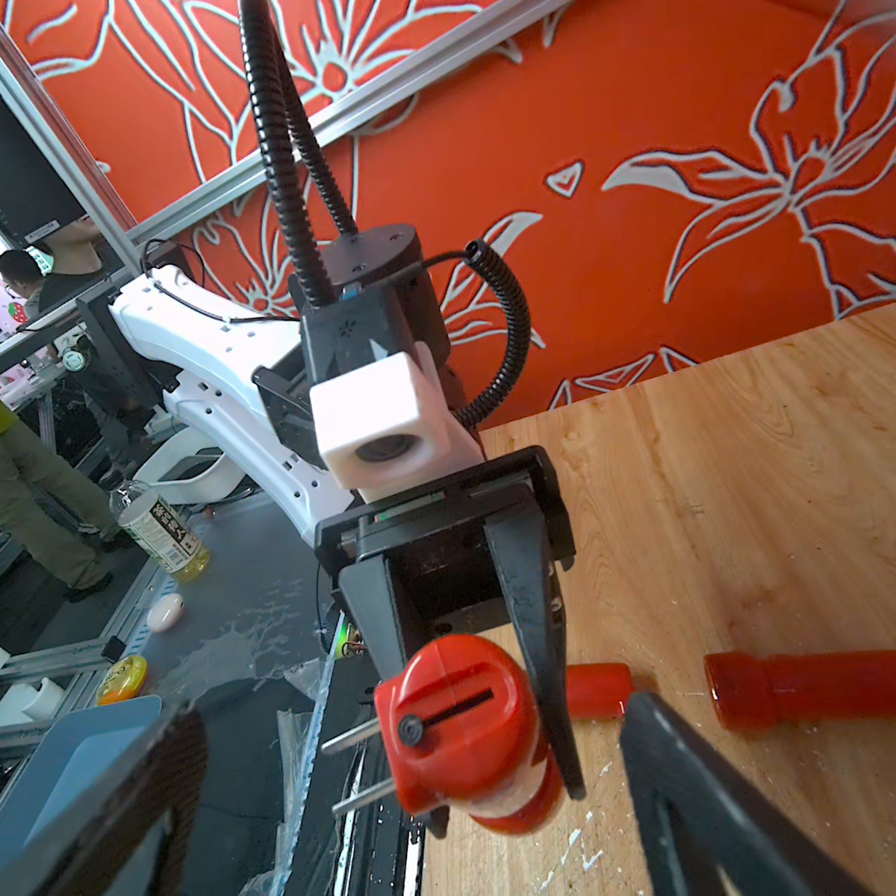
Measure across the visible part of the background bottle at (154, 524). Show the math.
Actual size ≈ 16.8 cm
Endpoints: (120, 489), (201, 572)
Apparent size = √((201 - 120)² + (572 - 489)²) = 116 px
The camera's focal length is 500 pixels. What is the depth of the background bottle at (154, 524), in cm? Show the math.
Distance = focal length · actual size / apparent size = 500 · 16.8 / 116 = 72.4 cm
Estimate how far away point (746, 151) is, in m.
0.57
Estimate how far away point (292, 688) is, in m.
0.55
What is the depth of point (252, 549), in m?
0.78
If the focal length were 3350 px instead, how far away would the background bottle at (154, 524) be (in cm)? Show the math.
Distance = focal length · actual size / apparent size = 3350 · 16.8 / 116 = 485.2 cm
